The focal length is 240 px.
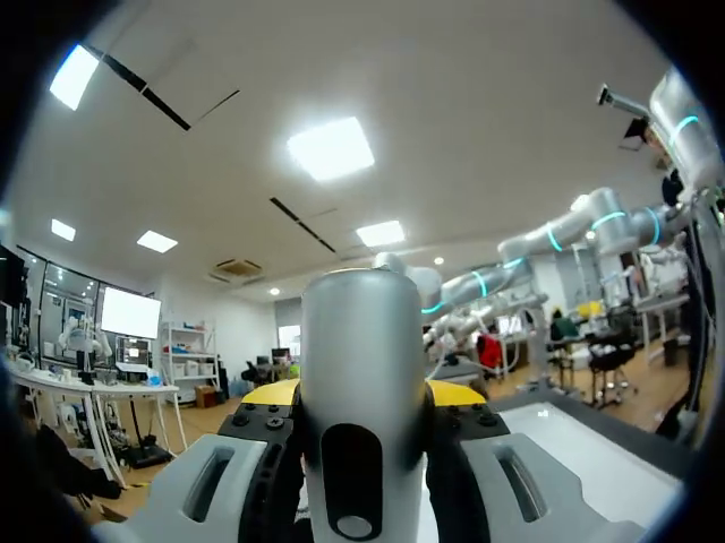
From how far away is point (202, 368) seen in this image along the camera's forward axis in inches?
140.80

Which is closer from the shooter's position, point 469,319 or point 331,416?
point 331,416

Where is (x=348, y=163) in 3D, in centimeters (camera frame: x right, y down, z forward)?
(-17.6, -103.6, 196.1)

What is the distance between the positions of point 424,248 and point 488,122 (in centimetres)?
260.2

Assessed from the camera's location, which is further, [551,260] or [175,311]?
[551,260]

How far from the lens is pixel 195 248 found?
303.0 centimetres

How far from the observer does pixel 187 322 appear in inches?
146.88

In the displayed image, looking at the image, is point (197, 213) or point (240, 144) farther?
point (197, 213)

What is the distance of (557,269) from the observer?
396.8cm

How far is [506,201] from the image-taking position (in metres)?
2.838

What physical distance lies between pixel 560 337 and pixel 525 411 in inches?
83.82

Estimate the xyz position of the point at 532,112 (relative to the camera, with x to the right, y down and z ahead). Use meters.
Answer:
(1.488, -1.510, 1.374)

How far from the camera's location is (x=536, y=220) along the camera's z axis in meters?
3.314

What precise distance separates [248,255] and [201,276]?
156.1cm

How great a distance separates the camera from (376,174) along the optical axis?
2311mm

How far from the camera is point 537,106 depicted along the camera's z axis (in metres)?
1.296

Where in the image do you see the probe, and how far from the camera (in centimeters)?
(360, 375), 7.6 centimeters

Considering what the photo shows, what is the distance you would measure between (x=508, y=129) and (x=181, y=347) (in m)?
5.671
